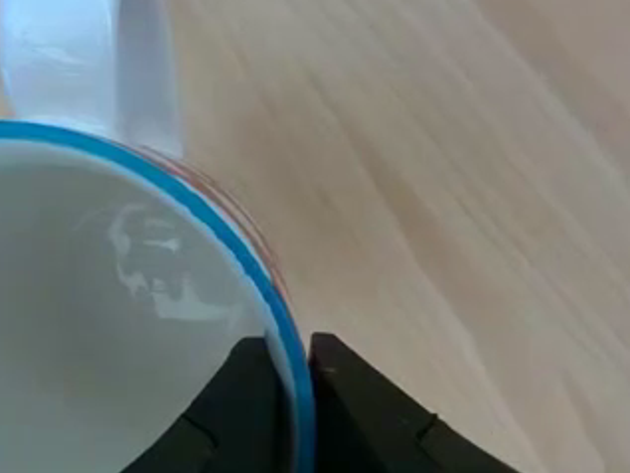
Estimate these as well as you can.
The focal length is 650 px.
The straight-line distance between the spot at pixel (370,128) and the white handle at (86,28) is 26 centimeters.
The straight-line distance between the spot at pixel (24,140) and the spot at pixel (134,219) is 4 centimeters.
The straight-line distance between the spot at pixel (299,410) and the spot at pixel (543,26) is 29 centimeters.
